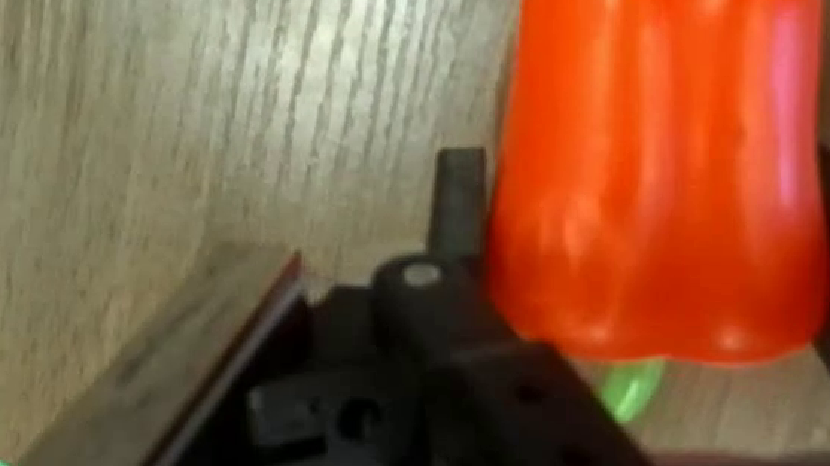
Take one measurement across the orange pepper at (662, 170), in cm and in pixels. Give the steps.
Physical size: about 4.2 cm
Edge pixels: (496, 174), (818, 167)
Size in the image = sqrt((818 - 496)^2 + (174 - 167)^2) = 322 px
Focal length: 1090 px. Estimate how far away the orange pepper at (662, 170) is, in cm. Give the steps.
Distance = focal length * physical size / size in the image = 1090 * 4.2 / 322 = 14.2 cm
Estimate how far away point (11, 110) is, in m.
0.208
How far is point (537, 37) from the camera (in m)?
0.150
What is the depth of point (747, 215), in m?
0.139
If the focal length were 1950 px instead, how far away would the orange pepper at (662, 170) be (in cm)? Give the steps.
Distance = focal length * physical size / size in the image = 1950 * 4.2 / 322 = 25.4 cm
